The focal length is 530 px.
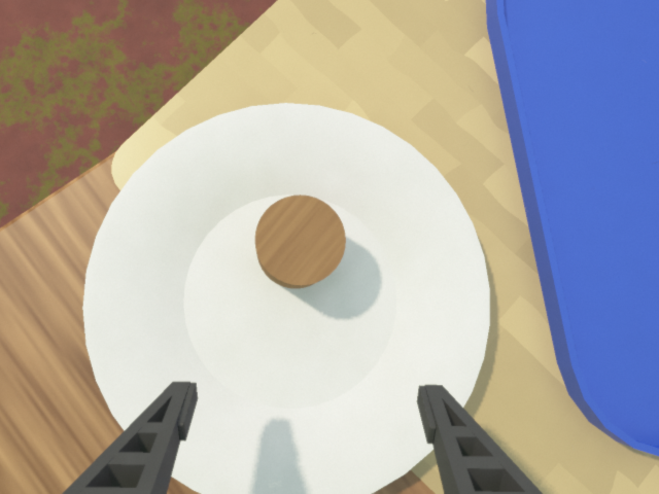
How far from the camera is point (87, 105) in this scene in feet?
3.377

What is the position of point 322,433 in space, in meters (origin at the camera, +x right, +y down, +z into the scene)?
(-0.003, 0.066, 0.187)

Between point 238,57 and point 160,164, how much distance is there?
57 millimetres

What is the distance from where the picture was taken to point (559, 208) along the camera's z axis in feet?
0.703

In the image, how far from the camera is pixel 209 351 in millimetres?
191

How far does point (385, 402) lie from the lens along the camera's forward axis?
0.190 meters

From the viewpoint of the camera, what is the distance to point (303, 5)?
0.215 meters

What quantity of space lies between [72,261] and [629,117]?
0.230 metres

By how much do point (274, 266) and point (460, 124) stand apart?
10.3 centimetres

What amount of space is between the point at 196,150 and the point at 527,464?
0.563ft

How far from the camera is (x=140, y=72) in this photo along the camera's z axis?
1049 mm

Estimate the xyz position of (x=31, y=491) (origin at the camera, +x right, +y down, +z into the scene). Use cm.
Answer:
(-10.6, 8.7, 18.4)

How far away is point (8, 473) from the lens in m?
0.184

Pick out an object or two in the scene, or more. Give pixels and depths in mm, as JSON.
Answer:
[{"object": "plate", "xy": [269, 343], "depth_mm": 194}, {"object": "cylinder", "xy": [300, 241], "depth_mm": 169}]

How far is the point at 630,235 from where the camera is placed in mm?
216
